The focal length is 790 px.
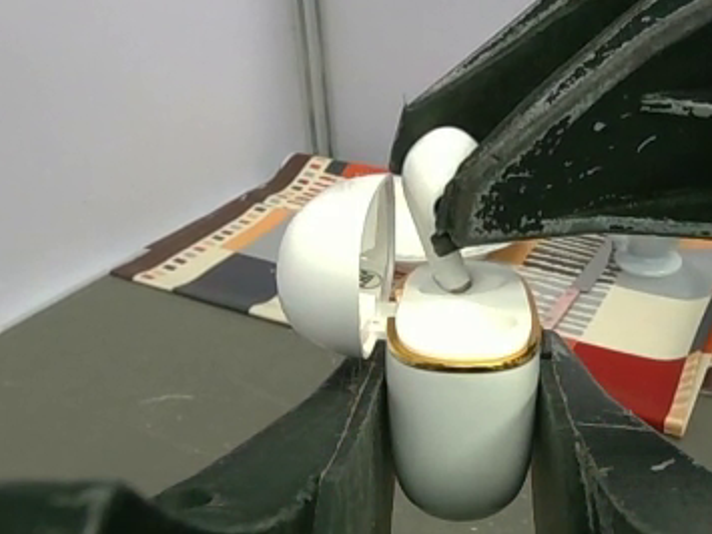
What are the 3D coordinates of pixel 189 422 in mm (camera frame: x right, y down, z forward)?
(-120, 114, 596)

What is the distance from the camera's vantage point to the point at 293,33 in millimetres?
1002

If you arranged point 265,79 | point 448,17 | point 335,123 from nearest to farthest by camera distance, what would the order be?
point 448,17, point 265,79, point 335,123

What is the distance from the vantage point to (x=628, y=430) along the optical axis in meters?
0.092

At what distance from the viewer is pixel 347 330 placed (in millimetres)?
115

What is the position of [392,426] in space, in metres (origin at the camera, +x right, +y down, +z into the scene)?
(0.005, 0.023, 0.116)

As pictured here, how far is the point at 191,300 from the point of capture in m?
0.751

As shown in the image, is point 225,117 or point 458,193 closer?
point 458,193

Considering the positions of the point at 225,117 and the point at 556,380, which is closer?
the point at 556,380

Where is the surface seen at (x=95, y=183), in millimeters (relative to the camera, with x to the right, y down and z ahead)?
(-256, -83, 814)

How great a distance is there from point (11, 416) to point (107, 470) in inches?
4.39

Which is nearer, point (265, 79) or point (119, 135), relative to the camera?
point (119, 135)

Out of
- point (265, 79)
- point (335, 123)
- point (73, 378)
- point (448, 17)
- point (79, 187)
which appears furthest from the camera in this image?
point (335, 123)

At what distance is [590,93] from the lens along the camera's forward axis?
0.119 metres

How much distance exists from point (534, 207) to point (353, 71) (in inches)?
35.99

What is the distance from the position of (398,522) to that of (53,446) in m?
0.259

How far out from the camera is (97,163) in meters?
0.811

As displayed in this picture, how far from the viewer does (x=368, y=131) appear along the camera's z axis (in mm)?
1038

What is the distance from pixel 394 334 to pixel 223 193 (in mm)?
869

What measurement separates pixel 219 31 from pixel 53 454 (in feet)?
1.684

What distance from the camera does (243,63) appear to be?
941mm

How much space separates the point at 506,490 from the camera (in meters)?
0.110
